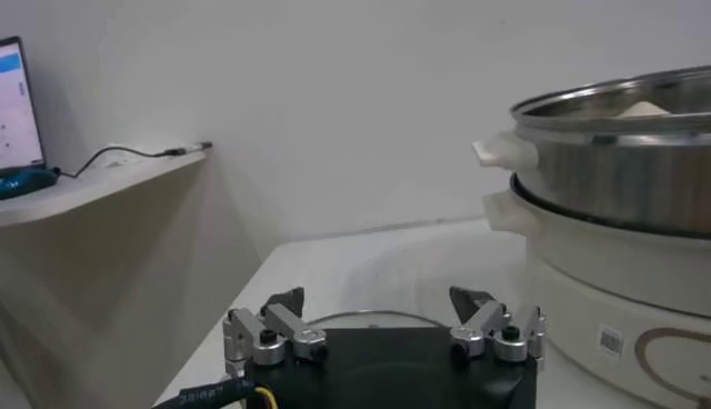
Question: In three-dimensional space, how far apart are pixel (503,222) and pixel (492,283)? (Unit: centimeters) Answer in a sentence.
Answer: The Euclidean distance from pixel (503,222) to pixel (492,283) measures 17 cm.

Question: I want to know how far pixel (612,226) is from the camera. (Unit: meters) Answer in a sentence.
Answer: From the viewpoint of this photo, pixel (612,226) is 0.24 m away.

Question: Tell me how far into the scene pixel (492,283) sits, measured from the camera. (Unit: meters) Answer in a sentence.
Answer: The distance between the lens and pixel (492,283) is 0.47 m.

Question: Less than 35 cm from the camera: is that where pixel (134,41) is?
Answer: nope

